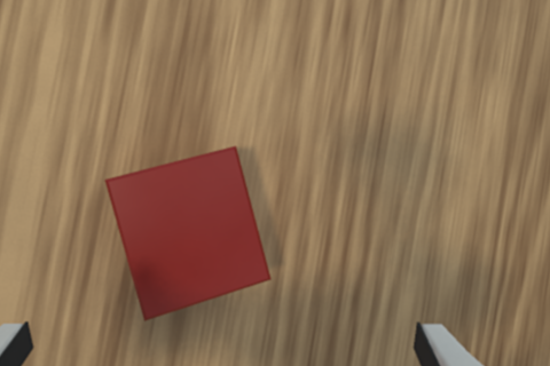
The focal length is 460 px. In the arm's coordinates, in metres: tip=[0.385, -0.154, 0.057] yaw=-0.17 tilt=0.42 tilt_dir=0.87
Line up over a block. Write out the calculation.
Block: at (188, 231)
Going straight down, the gripper lands at: (199, 269)
Offset right in the image ≈ -0.005 m
Offset up in the image ≈ 0.014 m
Image right, in the arm's axes = (cos(yaw), sin(yaw)) = (cos(-0.17), sin(-0.17)) = (0.986, -0.169)
Image up, in the arm's axes = (-sin(yaw), cos(yaw)) = (0.169, 0.986)
Move = offset right × image right + offset up × image up = -0.005 × (0.986, -0.169) + 0.014 × (0.169, 0.986) = (-0.003, 0.015) m
Goal = tip + move = (0.385, -0.154) + (-0.003, 0.015) = (0.382, -0.139) m
Distance to move = √((-0.003)² + 0.015²) = 0.015 m
Already lined up (within 0.02 m)? 0.015 < 0.02, so yes
